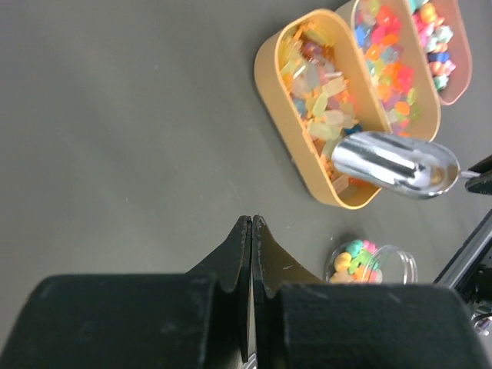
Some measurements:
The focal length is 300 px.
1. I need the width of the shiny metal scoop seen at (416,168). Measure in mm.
It's about 52 mm across.
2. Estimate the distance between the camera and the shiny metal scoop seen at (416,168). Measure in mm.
Depth: 265 mm.
